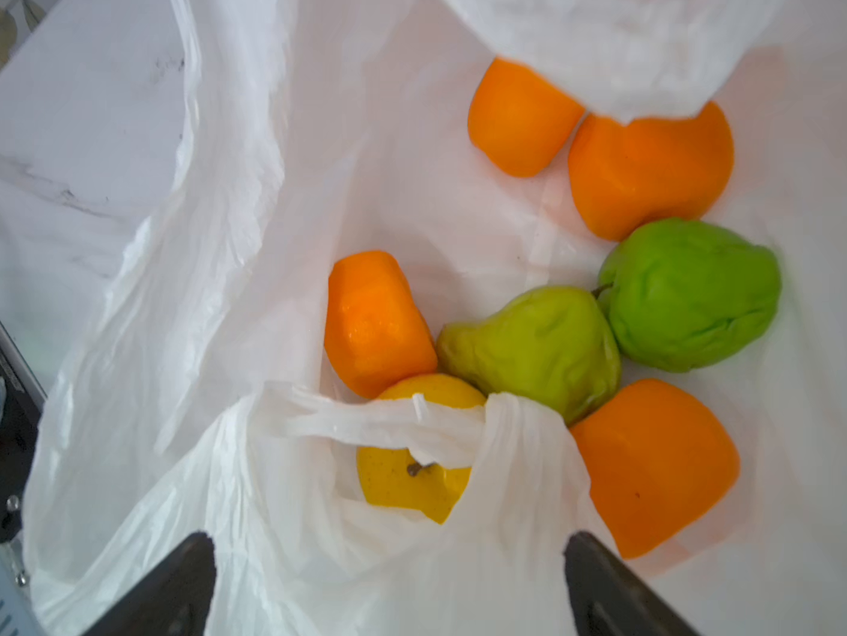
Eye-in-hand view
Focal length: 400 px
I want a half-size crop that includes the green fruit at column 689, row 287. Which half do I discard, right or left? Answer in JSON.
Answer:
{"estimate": "left"}
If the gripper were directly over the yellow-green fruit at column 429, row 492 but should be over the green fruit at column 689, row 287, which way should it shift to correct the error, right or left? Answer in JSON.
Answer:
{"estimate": "right"}
